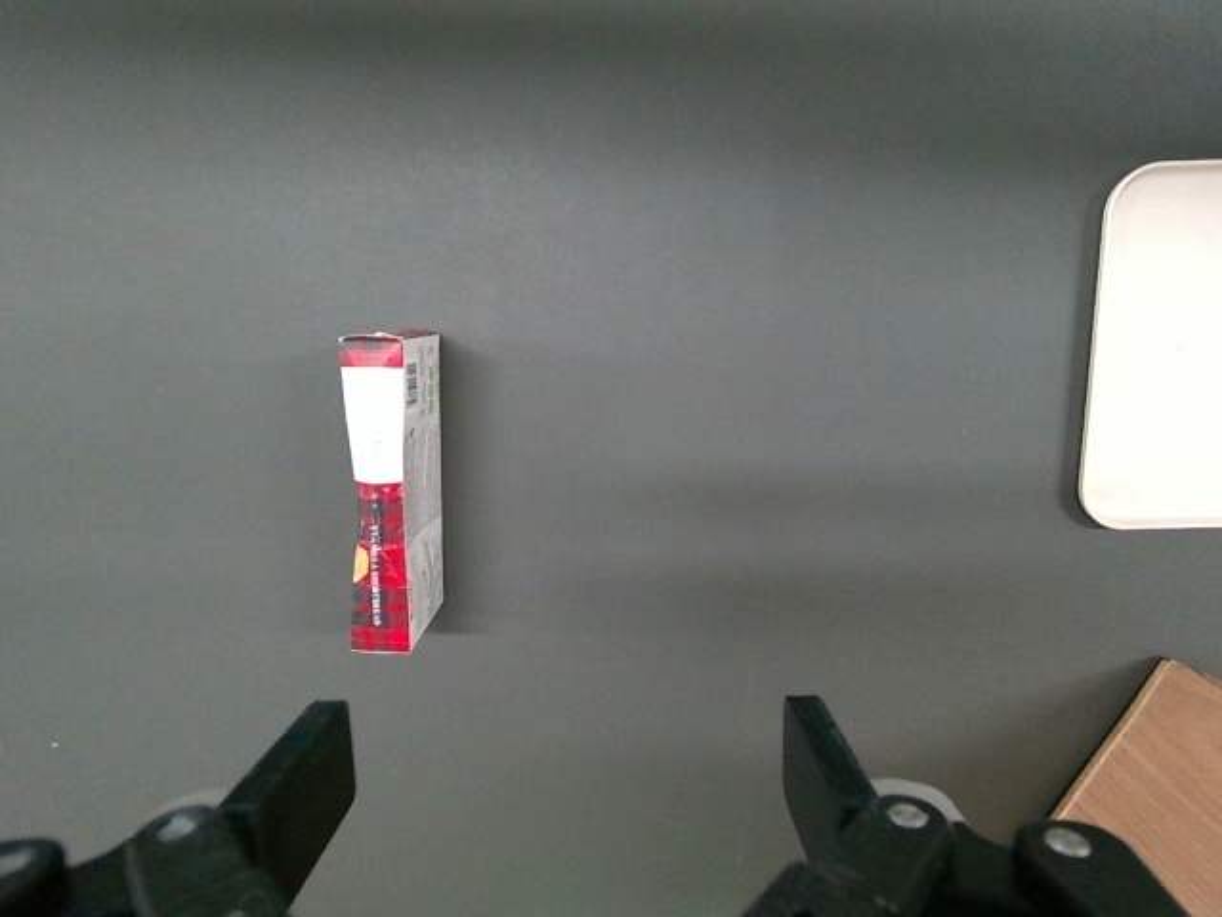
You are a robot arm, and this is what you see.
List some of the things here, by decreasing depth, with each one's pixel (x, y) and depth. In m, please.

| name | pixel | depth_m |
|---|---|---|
| white tray | [1152, 459] | 0.548 |
| brown wooden block | [1156, 782] | 0.542 |
| red and white box | [390, 381] | 0.433 |

